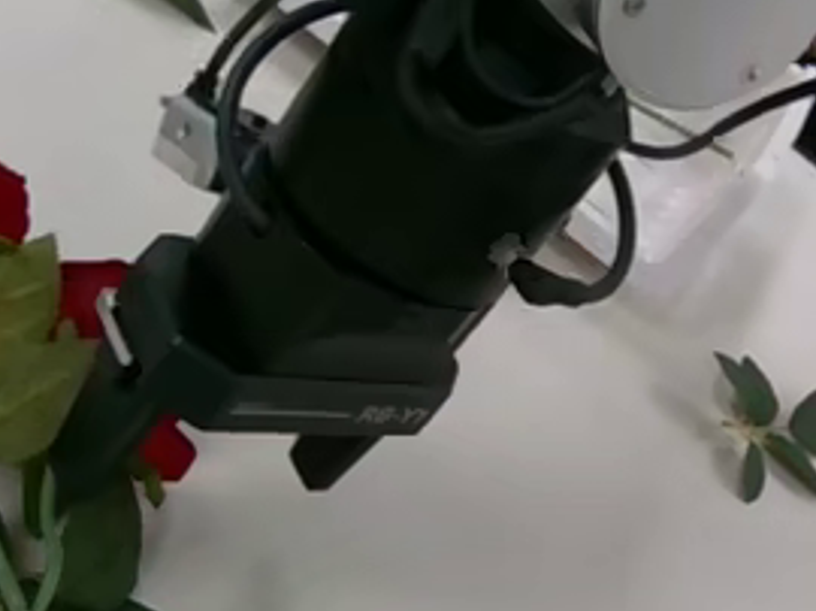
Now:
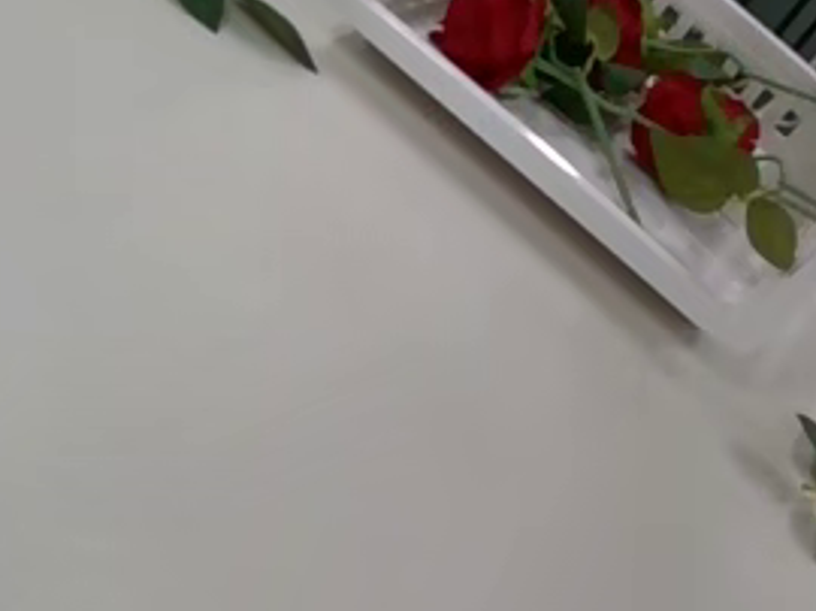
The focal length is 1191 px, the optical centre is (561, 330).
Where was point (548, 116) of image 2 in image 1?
hidden
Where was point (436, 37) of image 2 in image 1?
out of view
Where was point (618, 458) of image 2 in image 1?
[534, 405]
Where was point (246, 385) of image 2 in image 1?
hidden
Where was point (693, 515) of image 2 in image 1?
[612, 458]
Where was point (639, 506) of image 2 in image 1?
[557, 452]
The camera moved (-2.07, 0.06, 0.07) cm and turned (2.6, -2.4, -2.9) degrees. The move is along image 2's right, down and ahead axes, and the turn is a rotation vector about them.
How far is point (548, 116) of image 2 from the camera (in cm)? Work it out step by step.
In image 1: hidden, so can't triangulate
Depth by eye ≈ 83.6 cm
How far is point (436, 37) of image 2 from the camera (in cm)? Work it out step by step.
In image 1: out of view, so can't triangulate
Depth by eye ≈ 78.9 cm
